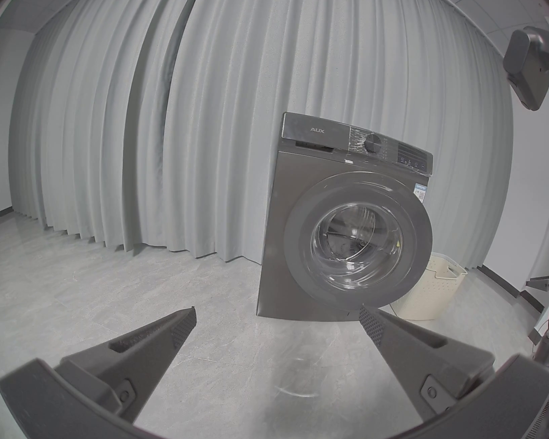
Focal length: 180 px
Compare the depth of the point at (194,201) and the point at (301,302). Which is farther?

point at (194,201)

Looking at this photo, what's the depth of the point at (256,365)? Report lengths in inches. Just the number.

20.8

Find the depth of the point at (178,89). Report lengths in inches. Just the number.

31.6

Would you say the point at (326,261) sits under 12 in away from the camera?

no

